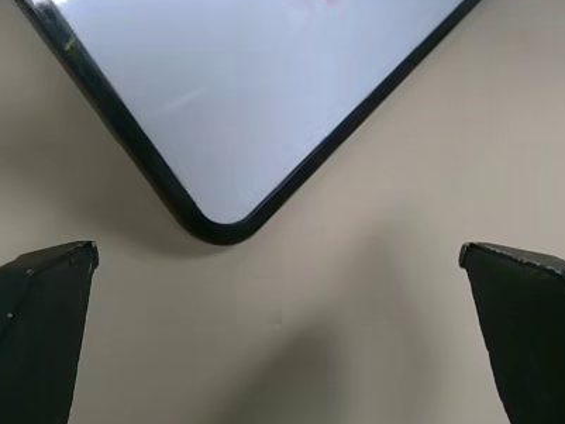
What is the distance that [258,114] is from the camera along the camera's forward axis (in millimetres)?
127

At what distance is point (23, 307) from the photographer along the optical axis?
67 millimetres

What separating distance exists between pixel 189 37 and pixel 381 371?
8.1 cm

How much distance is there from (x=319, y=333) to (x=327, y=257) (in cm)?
1.8

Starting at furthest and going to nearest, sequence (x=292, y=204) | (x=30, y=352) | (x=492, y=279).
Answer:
1. (x=292, y=204)
2. (x=492, y=279)
3. (x=30, y=352)

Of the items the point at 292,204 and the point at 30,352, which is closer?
the point at 30,352

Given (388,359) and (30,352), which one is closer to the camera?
(30,352)

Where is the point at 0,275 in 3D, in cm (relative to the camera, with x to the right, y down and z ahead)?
(-3.9, 0.9, 7.3)

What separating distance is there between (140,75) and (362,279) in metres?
0.07

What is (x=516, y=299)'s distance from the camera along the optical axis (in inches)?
3.49

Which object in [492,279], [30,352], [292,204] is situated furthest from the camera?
[292,204]

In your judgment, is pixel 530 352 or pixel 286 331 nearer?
pixel 530 352

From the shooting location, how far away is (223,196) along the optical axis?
12.2 cm

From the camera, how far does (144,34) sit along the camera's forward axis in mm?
108

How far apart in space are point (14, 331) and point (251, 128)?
7.5cm

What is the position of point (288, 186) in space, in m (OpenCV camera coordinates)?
(0.001, -0.006, 0.134)

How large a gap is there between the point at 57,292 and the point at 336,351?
2.52 inches

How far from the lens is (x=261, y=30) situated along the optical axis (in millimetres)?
127

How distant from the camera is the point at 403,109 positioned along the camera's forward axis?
0.513ft

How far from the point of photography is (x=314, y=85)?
0.453 feet

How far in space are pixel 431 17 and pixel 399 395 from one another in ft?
0.36

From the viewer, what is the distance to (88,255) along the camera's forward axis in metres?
0.09

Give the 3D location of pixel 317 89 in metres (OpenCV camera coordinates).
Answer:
(0.008, -0.030, 0.139)
